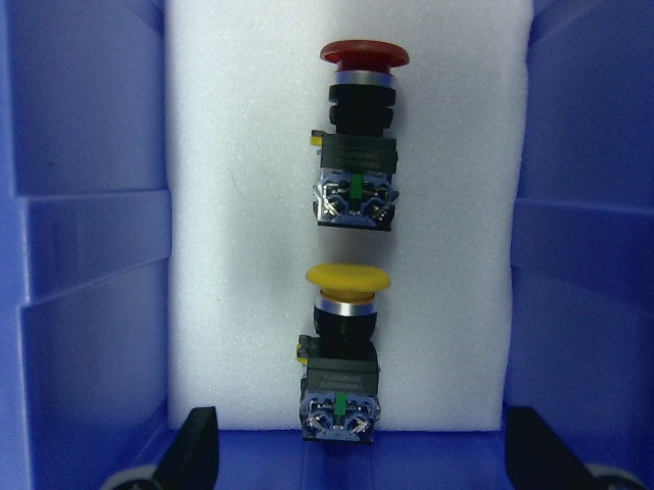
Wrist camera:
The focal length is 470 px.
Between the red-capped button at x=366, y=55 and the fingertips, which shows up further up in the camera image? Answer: the red-capped button at x=366, y=55
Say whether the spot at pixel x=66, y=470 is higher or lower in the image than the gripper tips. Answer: lower
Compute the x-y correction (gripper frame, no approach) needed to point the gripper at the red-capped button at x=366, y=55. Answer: 0.2 centimeters to the right / 13.1 centimeters up
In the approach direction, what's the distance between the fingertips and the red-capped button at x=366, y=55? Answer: 4.9 centimeters
